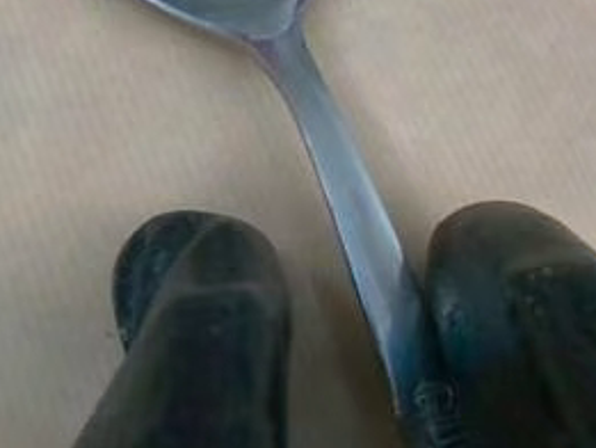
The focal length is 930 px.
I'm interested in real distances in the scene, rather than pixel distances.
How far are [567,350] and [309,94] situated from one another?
0.052 m

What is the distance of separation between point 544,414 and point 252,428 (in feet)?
0.068

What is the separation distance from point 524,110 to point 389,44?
19 millimetres

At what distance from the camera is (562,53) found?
122 millimetres

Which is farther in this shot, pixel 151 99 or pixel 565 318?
pixel 151 99

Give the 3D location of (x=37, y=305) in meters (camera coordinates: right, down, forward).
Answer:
(-0.029, 0.009, 0.101)

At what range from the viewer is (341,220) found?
0.103 m

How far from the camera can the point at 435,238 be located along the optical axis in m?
0.097

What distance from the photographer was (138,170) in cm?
10.9

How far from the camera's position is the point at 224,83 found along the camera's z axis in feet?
0.372

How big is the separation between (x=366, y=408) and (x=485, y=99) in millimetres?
44

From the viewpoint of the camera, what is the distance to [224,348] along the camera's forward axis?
0.225ft

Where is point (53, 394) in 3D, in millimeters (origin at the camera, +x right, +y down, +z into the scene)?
(-26, 18, 96)

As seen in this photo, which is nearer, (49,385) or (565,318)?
(565,318)

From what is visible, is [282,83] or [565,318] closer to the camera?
[565,318]

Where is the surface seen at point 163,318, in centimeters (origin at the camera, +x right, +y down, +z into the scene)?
(-1.1, 0.8, 7.5)

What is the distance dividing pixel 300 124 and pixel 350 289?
0.065 feet

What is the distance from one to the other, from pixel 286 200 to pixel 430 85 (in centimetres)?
2.4

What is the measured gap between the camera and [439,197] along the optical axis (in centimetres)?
11.1

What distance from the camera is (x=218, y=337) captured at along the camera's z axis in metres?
0.070

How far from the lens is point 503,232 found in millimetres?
86
